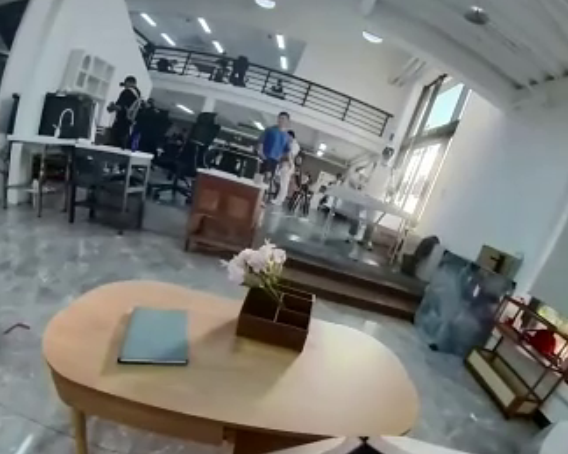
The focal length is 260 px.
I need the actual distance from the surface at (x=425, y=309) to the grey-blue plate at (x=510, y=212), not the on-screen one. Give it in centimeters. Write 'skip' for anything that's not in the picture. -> skip
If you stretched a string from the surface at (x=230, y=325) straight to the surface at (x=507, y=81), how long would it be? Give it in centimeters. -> 359.9
